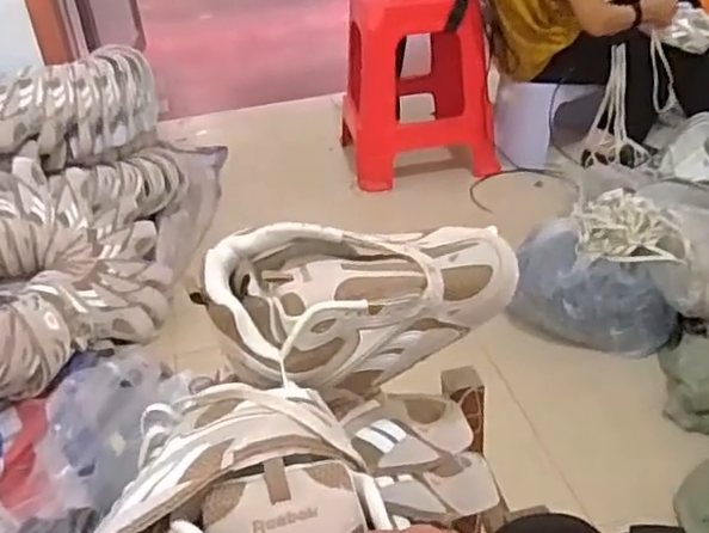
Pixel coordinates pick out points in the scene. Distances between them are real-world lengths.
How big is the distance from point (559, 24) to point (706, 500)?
1.21 metres

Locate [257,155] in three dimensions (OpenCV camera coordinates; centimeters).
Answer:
(-32.3, -36.7, 238.9)

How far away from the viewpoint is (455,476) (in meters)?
0.63

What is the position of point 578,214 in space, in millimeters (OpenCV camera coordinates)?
(456, -106, 1466)

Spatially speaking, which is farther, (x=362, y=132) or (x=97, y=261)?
(x=362, y=132)

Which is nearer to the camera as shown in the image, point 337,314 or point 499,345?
point 337,314

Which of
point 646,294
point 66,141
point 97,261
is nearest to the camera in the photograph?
point 646,294

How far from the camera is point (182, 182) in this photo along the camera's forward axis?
78.21 inches

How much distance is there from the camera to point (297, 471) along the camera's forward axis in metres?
0.40

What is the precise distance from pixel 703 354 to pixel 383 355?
921 millimetres

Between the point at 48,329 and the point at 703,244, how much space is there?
48.99 inches

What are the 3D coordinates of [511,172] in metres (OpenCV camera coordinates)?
(0.452, -0.270, 2.071)

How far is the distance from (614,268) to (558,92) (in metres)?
0.80

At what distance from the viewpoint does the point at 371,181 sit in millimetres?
2045

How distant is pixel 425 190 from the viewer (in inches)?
81.08

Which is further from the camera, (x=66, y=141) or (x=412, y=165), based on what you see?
(x=412, y=165)

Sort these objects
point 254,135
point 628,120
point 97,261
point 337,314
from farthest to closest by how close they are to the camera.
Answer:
point 254,135 → point 628,120 → point 97,261 → point 337,314

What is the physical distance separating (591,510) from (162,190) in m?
1.31

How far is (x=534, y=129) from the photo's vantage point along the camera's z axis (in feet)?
6.63

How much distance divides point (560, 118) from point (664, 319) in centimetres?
102.0

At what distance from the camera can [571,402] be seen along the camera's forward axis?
4.177ft

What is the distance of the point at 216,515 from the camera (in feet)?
1.30

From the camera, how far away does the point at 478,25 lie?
1891mm
